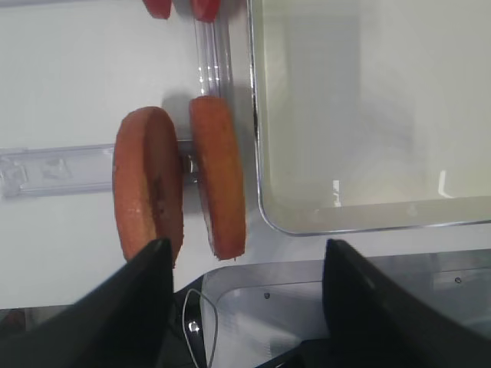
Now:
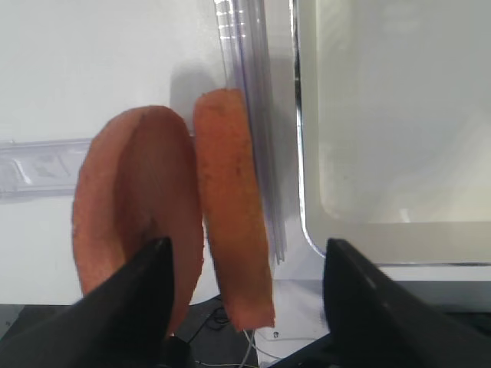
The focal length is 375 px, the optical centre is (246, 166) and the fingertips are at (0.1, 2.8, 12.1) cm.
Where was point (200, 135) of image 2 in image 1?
[197, 125]
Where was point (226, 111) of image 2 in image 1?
[216, 110]
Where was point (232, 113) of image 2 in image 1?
[220, 111]
